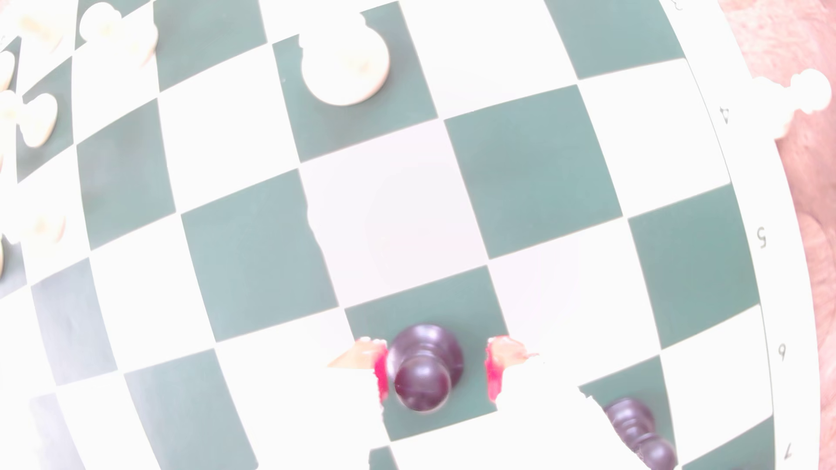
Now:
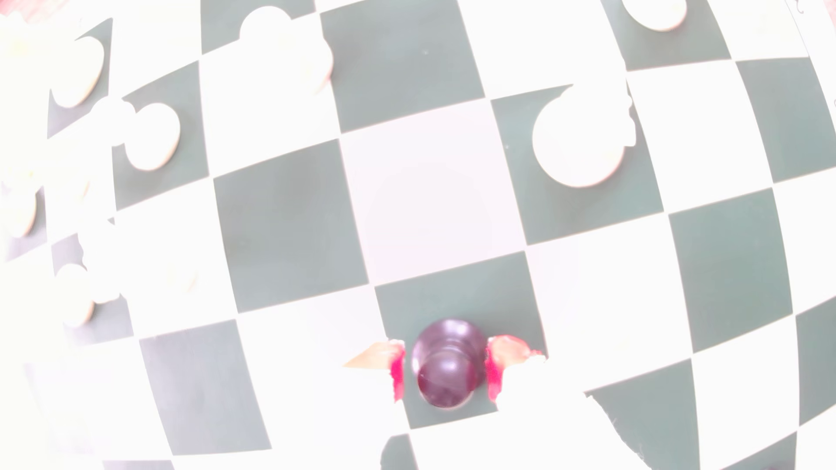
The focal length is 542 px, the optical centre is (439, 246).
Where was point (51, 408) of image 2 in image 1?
out of view
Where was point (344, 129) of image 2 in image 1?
[161, 89]
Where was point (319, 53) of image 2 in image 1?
[144, 34]
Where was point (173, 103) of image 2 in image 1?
[53, 92]
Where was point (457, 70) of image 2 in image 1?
[247, 25]
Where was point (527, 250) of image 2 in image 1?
[300, 168]
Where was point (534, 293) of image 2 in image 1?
[308, 207]
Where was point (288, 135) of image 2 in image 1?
[124, 101]
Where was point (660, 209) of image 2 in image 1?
[432, 116]
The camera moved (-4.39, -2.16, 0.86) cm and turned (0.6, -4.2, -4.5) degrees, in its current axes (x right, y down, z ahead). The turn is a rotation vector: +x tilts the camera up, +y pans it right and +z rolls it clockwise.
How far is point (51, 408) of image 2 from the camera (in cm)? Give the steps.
In image 1: out of view, so can't triangulate
Depth by eye ≈ 13.0 cm
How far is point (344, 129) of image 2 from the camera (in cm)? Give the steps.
In image 1: (161, 89)
Lens distortion: too large to triangulate
Depth by eye ≈ 12.7 cm
